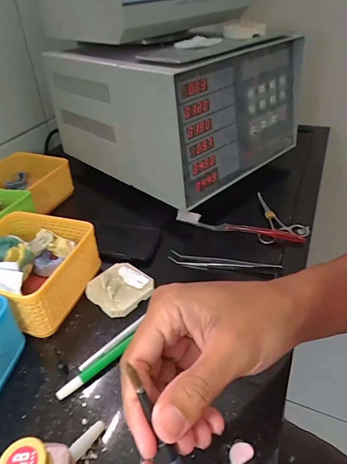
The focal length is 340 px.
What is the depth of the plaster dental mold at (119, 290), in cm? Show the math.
Edges: (98, 306), (142, 272)
Physical span: about 6.6 cm
Span in the image = sqrt((142 - 98)^2 + (306 - 272)^2) = 56 px
Distance from the camera = focal length * physical span / span in the image = 340 * 6.6 / 56 = 40.1 cm
